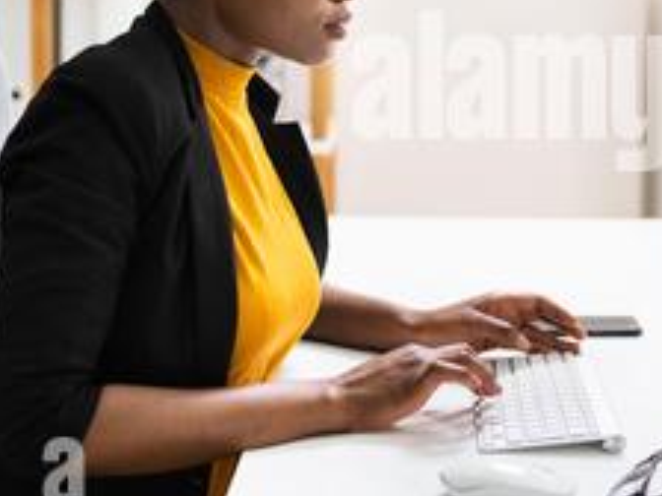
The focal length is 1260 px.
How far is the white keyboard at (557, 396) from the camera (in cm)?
113.3
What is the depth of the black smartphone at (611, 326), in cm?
141.4
